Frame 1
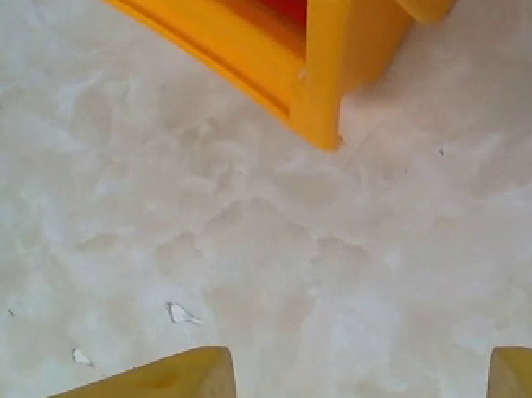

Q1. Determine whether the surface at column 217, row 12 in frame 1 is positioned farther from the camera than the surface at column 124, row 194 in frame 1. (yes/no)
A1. No

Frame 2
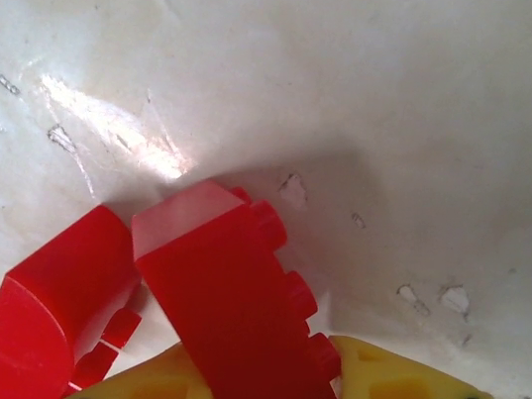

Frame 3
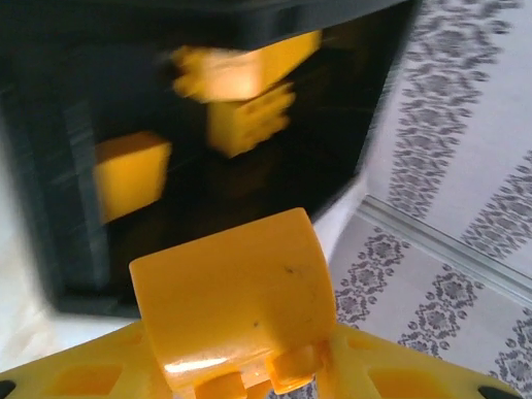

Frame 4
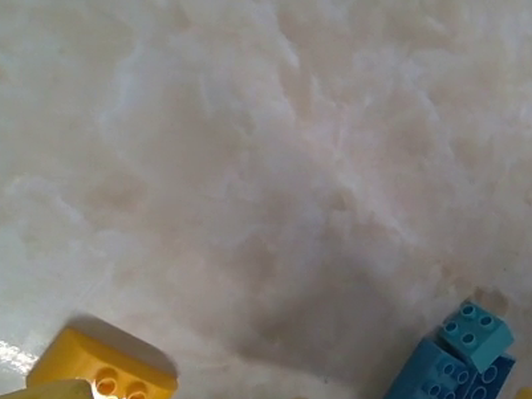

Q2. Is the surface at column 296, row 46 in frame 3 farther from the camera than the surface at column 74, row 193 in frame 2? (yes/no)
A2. Yes

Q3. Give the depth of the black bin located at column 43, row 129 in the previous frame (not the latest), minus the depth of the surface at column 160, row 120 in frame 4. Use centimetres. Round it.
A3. -13 centimetres

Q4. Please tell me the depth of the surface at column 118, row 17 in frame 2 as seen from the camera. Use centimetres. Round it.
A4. 8 centimetres

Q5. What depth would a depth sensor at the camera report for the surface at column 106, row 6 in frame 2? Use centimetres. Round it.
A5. 8 centimetres

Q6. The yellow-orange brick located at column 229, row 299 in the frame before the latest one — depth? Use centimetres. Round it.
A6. 8 centimetres

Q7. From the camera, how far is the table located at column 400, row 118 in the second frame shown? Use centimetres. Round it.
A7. 8 centimetres

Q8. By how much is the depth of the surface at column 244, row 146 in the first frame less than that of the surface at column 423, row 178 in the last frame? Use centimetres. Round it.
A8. 6 centimetres

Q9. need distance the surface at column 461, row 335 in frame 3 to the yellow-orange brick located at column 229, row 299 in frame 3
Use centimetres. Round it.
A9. 73 centimetres

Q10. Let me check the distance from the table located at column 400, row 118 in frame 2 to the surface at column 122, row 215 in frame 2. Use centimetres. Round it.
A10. 7 centimetres

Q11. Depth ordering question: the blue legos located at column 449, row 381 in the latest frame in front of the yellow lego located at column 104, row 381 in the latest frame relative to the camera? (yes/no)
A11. No

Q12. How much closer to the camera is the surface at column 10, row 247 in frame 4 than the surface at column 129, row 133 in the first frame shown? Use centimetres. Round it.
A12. 4 centimetres

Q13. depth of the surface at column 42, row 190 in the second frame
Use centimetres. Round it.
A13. 10 centimetres

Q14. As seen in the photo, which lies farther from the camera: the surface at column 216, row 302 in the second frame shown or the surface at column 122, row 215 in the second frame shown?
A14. The surface at column 122, row 215 in the second frame shown

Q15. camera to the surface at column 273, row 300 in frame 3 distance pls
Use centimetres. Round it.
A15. 8 centimetres

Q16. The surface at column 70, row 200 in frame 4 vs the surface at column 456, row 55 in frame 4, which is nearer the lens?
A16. The surface at column 70, row 200 in frame 4

